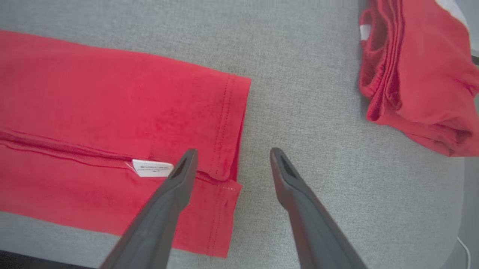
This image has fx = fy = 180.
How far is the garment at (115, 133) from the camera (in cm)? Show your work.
True span ≈ 15.6 cm
Edges: (97, 230), (131, 52)
Apparent span = √((131 - 97)² + (230 - 52)²) = 181 px
Distance = focal length × true span / apparent span = 180 × 15.6 / 181 = 15.5 cm
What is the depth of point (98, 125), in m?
0.152
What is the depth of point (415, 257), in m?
0.187
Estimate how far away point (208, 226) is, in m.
0.156
